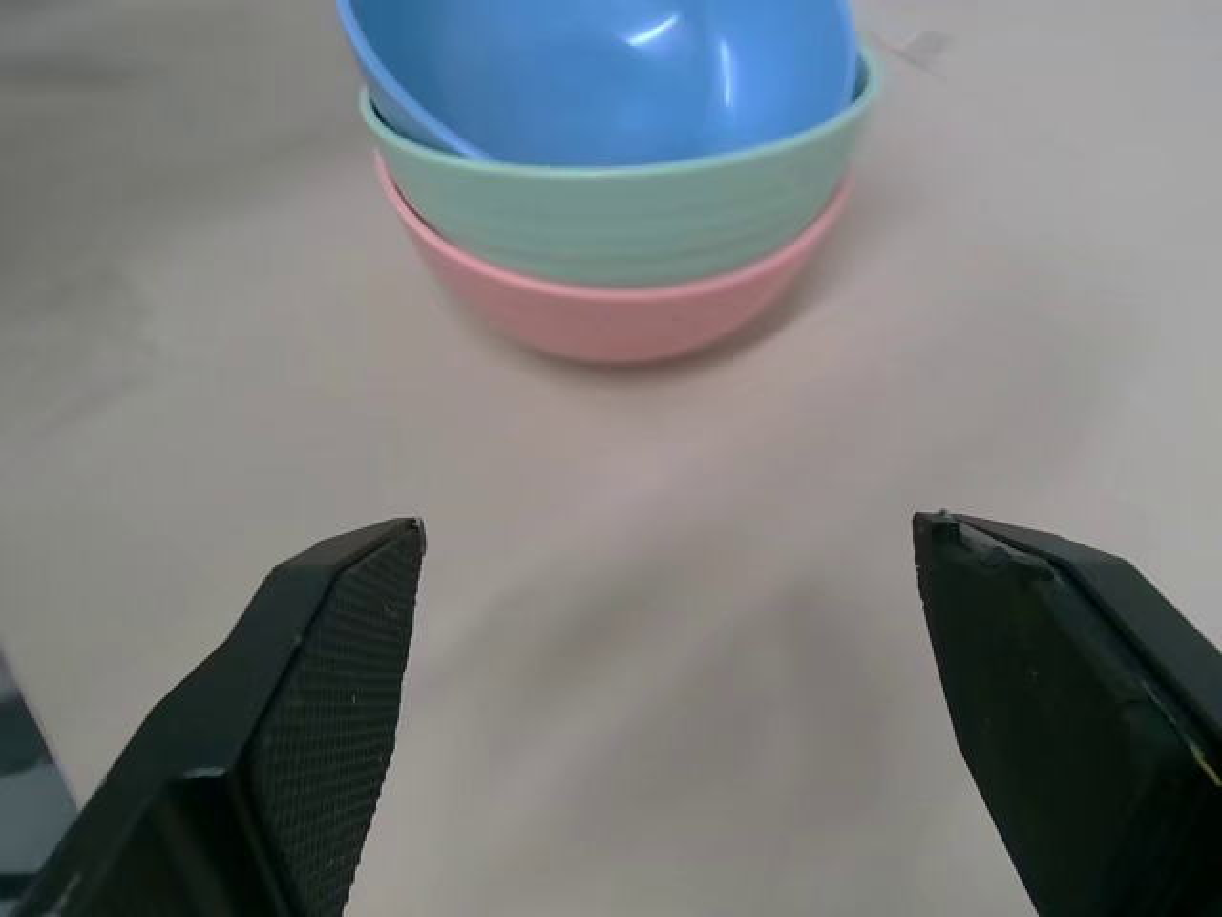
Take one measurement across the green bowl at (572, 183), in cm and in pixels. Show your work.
Actual size ≈ 11.9 cm
Endpoints: (405, 197), (848, 162)
Apparent size = √((848 − 405)² + (197 − 162)²) = 444 px
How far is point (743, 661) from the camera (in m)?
0.192
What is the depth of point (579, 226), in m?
0.181
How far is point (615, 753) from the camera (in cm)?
17.6
